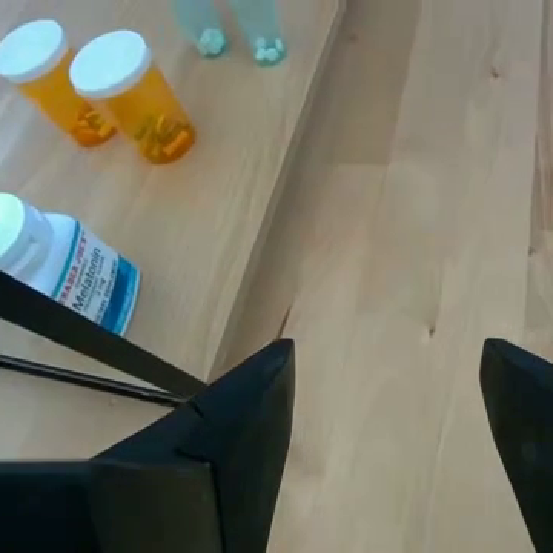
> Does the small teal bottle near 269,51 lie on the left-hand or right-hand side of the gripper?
left
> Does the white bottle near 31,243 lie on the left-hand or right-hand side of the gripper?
left
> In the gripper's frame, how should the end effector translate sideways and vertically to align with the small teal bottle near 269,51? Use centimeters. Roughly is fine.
left: 6cm; up: 9cm
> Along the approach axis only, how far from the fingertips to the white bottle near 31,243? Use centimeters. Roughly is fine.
around 10cm
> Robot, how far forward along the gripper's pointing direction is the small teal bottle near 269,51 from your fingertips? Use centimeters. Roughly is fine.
around 27cm
